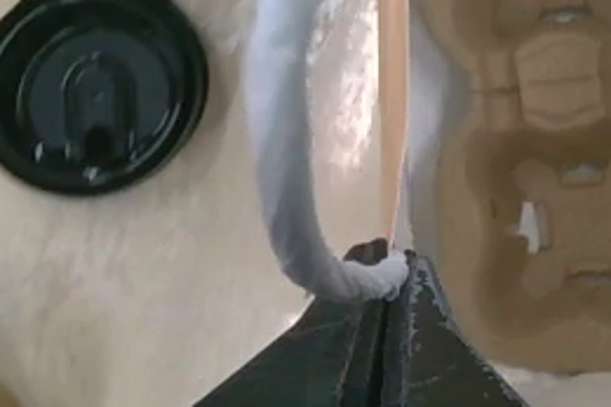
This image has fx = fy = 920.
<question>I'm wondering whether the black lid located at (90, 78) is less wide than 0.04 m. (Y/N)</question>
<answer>N.</answer>
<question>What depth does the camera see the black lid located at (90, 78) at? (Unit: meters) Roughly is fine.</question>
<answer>Around 0.37 m.</answer>
